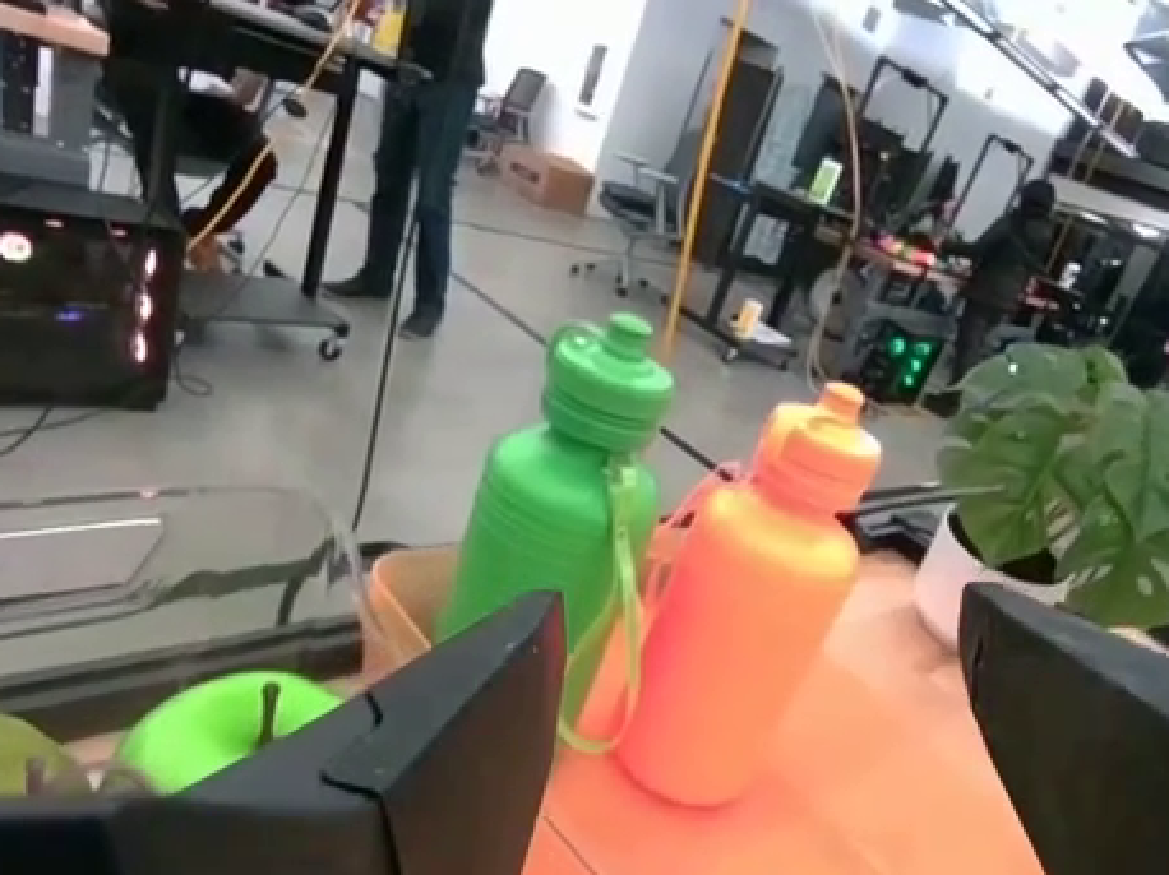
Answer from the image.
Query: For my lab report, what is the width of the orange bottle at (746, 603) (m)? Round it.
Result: Somewhere near 0.07 m.
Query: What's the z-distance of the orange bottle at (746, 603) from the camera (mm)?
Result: Close to 330 mm.
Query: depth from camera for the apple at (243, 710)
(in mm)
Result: The camera is 237 mm from the apple at (243, 710).
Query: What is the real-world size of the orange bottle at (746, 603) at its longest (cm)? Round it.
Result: Approximately 20 cm.
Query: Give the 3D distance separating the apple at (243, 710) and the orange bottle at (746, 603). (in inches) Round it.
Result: Approximately 7 in.
